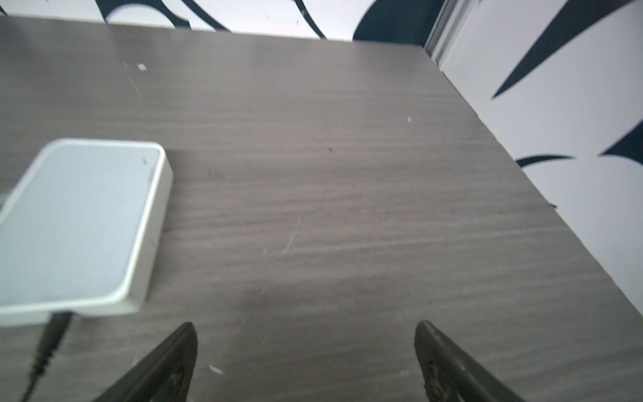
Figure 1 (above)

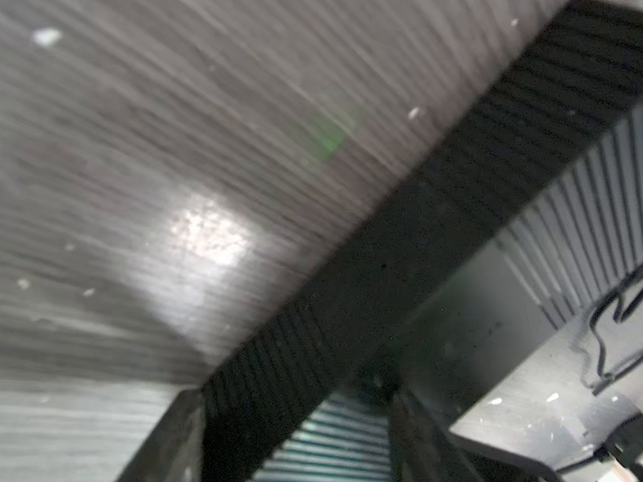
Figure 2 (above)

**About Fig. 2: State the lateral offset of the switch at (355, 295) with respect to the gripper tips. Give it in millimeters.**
It comes to 15 millimeters right.

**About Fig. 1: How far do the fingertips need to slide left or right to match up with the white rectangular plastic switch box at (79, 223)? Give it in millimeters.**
Approximately 127 millimeters left.

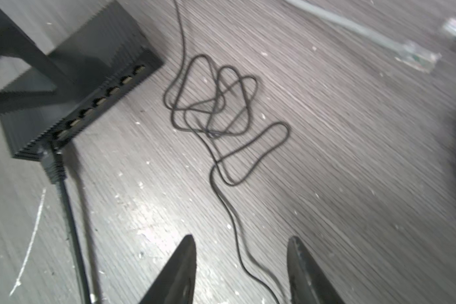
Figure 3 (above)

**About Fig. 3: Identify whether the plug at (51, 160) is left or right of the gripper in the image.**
Going by the photo, left.

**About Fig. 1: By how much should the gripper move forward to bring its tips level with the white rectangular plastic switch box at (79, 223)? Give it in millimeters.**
48 millimeters more.

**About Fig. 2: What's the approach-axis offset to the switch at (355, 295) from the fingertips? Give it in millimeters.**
8 millimeters more.

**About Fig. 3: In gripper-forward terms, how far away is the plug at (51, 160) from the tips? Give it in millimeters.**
92 millimeters forward.

